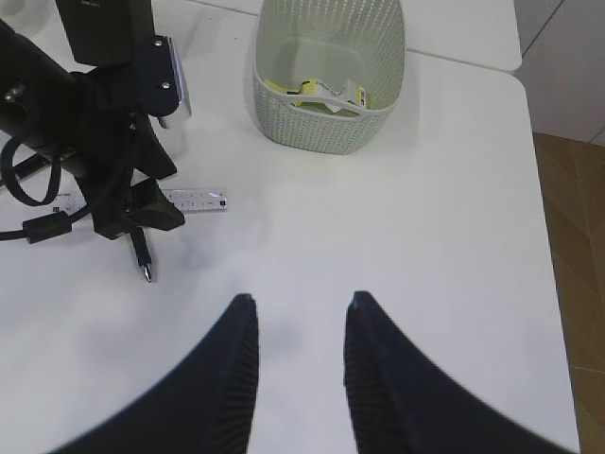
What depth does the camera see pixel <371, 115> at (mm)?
442 millimetres
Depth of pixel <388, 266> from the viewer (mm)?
464 millimetres
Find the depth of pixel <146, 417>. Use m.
0.067 metres
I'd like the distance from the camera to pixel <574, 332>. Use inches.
50.4 inches
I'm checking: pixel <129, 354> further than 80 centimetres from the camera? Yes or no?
no
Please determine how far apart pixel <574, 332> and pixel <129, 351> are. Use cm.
127.5 centimetres
